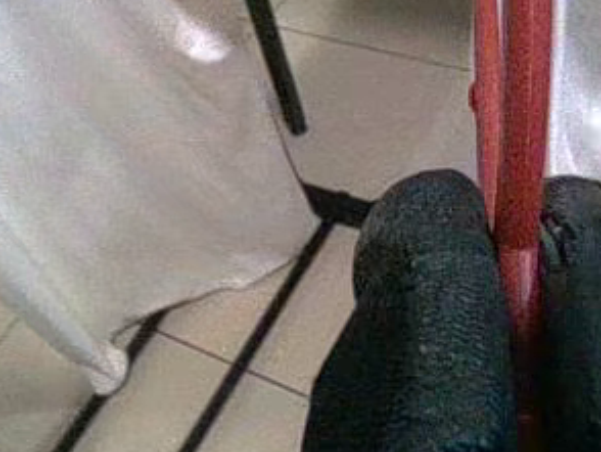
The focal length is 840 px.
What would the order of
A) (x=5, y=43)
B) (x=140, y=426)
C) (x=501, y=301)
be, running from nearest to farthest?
(x=501, y=301), (x=5, y=43), (x=140, y=426)

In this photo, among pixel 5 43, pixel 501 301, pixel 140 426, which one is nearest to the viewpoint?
pixel 501 301

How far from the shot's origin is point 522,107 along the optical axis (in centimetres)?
7.3

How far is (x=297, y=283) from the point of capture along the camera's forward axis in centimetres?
107.9

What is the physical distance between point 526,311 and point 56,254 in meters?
0.878

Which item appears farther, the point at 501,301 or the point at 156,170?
the point at 156,170

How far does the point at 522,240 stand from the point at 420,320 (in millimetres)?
16

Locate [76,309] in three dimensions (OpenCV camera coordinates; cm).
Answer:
(-24.6, 9.2, 98.7)

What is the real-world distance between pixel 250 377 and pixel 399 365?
3.219ft

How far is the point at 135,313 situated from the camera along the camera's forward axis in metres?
1.077

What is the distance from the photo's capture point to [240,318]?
3.532 feet

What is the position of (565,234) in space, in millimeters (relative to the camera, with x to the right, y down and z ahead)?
(25, 1, 77)

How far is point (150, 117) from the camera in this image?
32.84 inches

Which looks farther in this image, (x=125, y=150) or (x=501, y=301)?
(x=125, y=150)

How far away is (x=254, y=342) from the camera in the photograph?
41.56 inches

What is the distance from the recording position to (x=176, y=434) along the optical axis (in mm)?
1027

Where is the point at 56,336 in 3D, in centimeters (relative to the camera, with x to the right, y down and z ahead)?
(-27.4, 12.4, 101.1)

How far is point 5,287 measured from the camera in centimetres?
93.1

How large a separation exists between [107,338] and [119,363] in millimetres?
39

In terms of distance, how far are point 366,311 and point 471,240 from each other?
12mm

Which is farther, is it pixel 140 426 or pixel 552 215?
pixel 140 426

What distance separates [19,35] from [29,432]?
0.562 m

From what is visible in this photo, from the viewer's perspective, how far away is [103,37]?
0.750 meters
